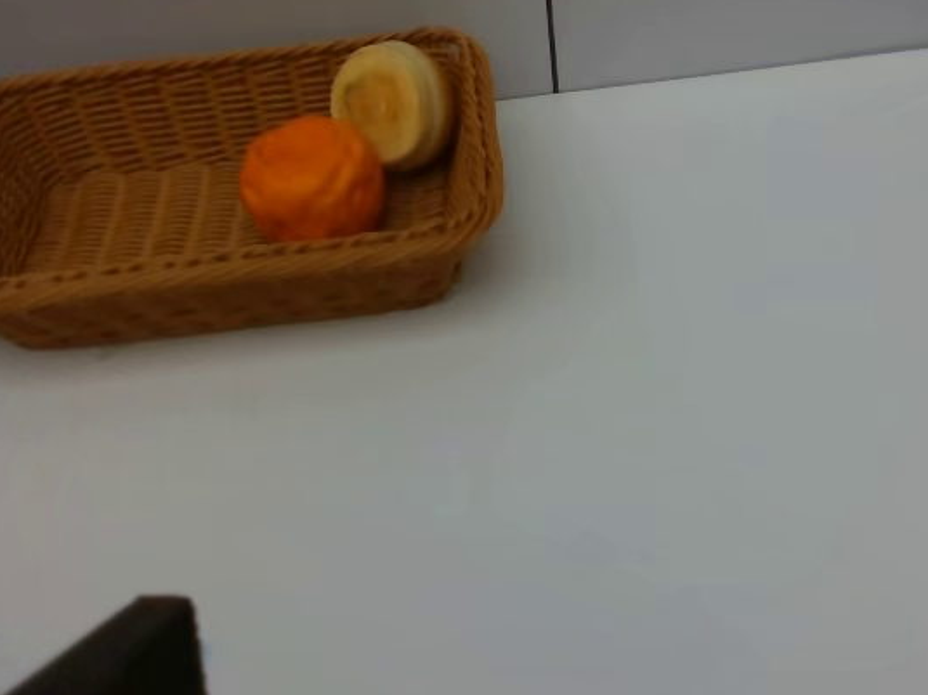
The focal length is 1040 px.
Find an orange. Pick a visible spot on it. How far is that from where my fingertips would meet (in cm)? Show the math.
Where the fingertips would meet: at (581, 640), depth ≈ 12.0 cm
Orange: at (311, 175), depth ≈ 52.8 cm
Ahead = object depth - fingertip depth = 52.8 - 12.0 = 40.8 cm
Right of the fingertips ≈ -12.0 cm
Down from the fingertips ≈ -13.0 cm
Straight-line distance = sqrt(ahead^2 + right^2 + down^2) = sqrt(40.8^2 + (-12.0)^2 + (-13.0)^2) = 44.5 cm
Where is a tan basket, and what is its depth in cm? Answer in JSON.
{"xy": [125, 240], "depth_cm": 58.8}
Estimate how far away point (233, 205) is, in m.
0.60
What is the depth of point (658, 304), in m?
0.54
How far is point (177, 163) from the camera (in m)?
0.64
